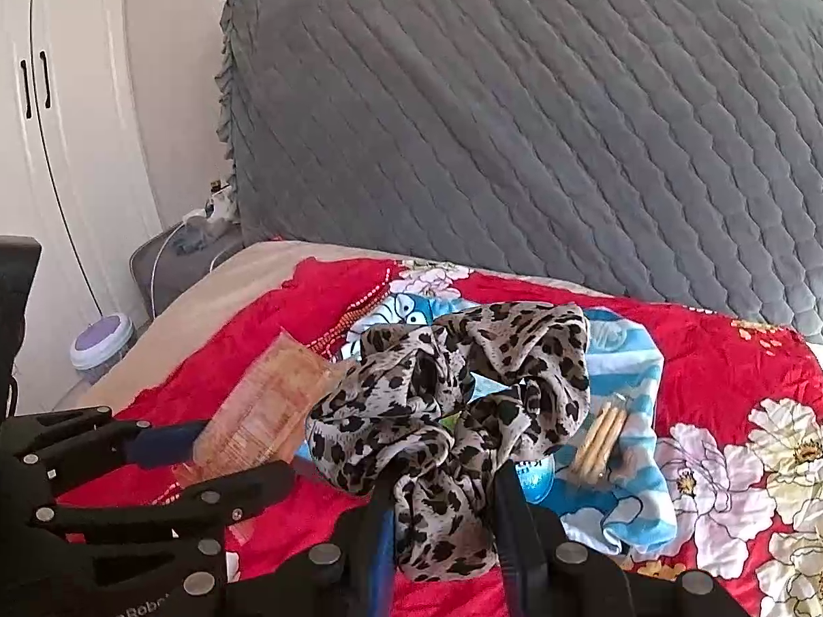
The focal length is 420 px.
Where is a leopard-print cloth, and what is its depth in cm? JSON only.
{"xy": [410, 379], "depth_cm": 10.5}
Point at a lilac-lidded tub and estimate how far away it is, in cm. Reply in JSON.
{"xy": [107, 340], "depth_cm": 88.3}
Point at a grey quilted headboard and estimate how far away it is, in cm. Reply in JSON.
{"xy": [644, 121], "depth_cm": 46.8}
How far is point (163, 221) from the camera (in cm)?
130.6
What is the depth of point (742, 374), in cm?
39.3
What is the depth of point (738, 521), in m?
0.269
